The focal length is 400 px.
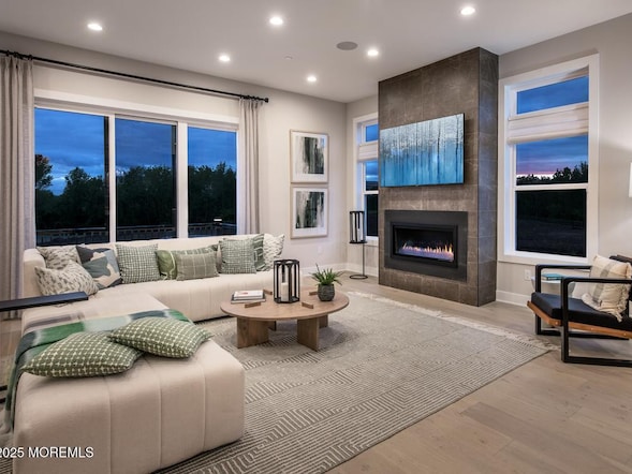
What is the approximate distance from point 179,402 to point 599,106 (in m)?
4.57

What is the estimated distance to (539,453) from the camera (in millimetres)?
1934

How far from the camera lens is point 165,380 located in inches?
72.4

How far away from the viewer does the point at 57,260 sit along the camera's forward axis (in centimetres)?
366

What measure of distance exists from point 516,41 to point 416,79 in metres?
1.31

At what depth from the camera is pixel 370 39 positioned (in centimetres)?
439

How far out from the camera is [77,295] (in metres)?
2.85

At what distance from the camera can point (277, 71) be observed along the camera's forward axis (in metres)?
5.44

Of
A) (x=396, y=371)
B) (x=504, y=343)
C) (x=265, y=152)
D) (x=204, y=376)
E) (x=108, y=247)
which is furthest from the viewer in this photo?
(x=265, y=152)

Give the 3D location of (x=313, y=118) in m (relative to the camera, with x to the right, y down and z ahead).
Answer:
(-0.03, -2.00, 6.73)

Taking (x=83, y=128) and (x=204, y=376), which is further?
(x=83, y=128)

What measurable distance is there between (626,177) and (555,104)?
1195 millimetres

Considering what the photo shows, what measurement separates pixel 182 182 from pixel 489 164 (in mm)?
4021

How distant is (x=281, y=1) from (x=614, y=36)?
10.7ft

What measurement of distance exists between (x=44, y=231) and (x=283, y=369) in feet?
11.7

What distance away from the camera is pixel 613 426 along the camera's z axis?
2.15m

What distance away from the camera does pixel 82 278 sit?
355cm

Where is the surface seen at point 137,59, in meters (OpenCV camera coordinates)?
(-2.22, -2.21, 5.03)

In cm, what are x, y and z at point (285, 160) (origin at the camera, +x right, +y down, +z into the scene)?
(-48, -124, 644)

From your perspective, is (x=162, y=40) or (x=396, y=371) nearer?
(x=396, y=371)

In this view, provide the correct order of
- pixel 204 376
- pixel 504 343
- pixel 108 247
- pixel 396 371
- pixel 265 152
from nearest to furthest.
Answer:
1. pixel 204 376
2. pixel 396 371
3. pixel 504 343
4. pixel 108 247
5. pixel 265 152

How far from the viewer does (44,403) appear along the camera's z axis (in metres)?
1.61

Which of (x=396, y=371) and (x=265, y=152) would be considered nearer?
(x=396, y=371)
